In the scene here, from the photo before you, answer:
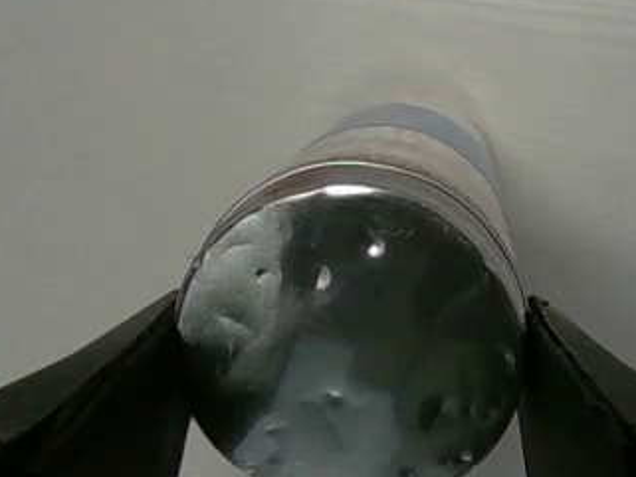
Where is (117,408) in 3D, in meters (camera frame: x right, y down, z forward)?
(-0.026, 0.022, 0.106)

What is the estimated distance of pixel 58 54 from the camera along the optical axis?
0.30 meters

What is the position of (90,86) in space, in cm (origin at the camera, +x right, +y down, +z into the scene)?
(-8.5, -5.8, 30.0)

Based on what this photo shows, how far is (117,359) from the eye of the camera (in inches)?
4.30

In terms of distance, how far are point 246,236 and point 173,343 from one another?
0.074 ft

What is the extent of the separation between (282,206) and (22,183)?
0.23 meters

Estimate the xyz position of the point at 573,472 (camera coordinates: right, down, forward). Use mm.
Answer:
(34, 31, 100)

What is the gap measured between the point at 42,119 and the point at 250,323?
21.4cm

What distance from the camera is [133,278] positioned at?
0.31 m

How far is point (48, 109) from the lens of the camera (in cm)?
30.7

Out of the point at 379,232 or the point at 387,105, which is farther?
the point at 387,105

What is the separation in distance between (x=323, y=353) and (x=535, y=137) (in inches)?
6.56

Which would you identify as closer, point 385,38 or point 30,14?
point 385,38

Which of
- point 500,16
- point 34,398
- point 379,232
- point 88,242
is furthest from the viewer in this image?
point 88,242

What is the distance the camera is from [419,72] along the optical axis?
268mm

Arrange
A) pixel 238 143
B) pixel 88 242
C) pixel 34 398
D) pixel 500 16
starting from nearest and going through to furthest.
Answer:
pixel 34 398, pixel 500 16, pixel 238 143, pixel 88 242

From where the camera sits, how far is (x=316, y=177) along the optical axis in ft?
0.41

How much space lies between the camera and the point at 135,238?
12.19 inches

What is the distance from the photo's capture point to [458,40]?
263 millimetres

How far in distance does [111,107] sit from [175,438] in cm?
19.4

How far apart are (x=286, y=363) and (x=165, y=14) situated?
19.7cm

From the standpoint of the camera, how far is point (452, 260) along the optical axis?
0.387ft
